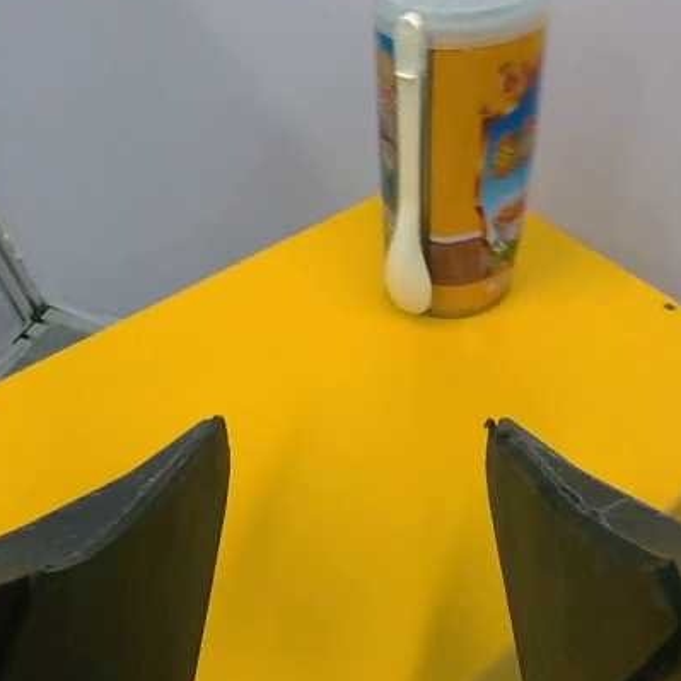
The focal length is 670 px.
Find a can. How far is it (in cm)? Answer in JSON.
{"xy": [478, 2], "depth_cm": 22.8}
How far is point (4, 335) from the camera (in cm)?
88.9
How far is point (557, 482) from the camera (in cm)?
10.4
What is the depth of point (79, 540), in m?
0.083
